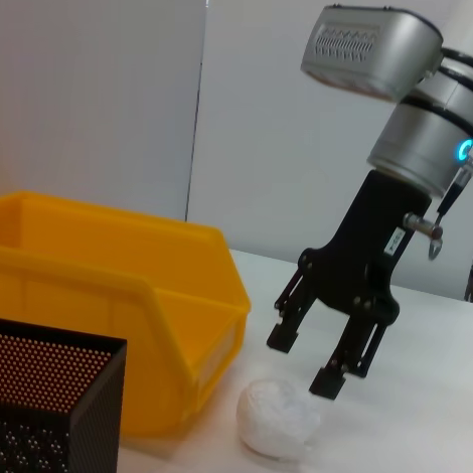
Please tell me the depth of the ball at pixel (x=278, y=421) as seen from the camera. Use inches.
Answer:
17
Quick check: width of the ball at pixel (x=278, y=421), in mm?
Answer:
55
